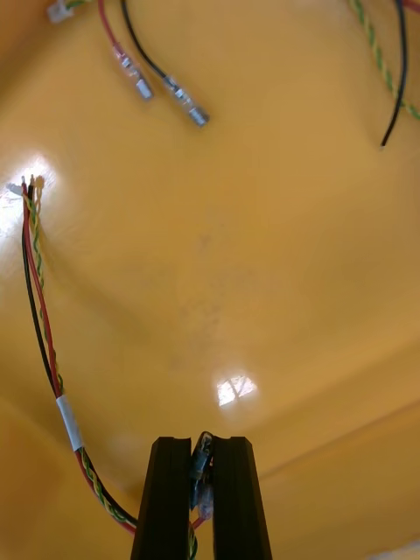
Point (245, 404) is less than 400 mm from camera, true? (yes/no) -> yes
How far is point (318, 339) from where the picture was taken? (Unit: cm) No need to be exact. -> It's about 19 cm away.
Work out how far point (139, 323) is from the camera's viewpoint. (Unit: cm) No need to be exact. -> About 19 cm from the camera.
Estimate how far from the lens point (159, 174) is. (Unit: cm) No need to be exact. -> Roughly 15 cm from the viewpoint.
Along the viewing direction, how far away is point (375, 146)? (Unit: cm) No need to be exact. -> Around 15 cm.
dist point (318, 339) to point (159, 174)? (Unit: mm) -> Around 118 mm, point to point.
